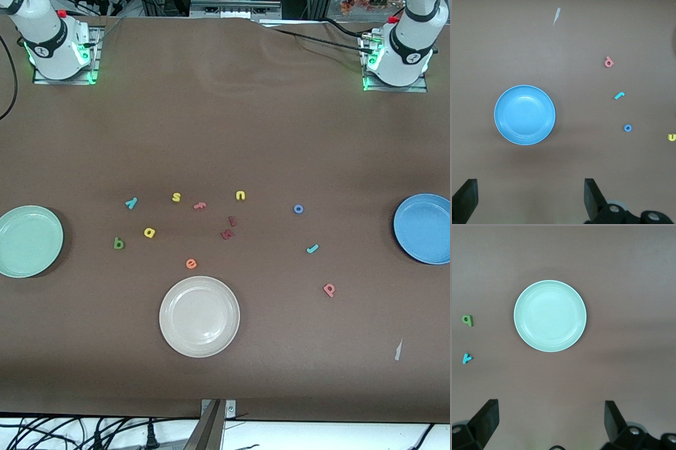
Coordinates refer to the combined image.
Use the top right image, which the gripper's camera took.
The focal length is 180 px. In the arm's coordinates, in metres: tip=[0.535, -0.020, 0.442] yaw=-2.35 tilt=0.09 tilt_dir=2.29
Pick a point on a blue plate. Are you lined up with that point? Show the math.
Blue plate: pixel (524, 114)
Spot straight below the gripper: (540, 109)
Gap right in the picture ≈ -0.053 m
Gap up in the picture ≈ -0.017 m
Picture right, in the arm's axes = (cos(yaw), sin(yaw)) = (cos(-2.35), sin(-2.35)) = (-0.703, -0.711)
Picture up, in the arm's axes = (-sin(yaw), cos(yaw)) = (0.711, -0.703)
Move = gap right · picture right + gap up · picture up = -0.053 · (-0.703, -0.711) + (-0.017) · (0.711, -0.703) = (0.025, 0.050) m
Goal = tip + move = (0.535, -0.020) + (0.025, 0.050) = (0.560, 0.030) m
Distance to move = √(0.025² + 0.050²) = 0.056 m
Lined up (within 0.02 m)? 0.056 ≥ 0.02, so no
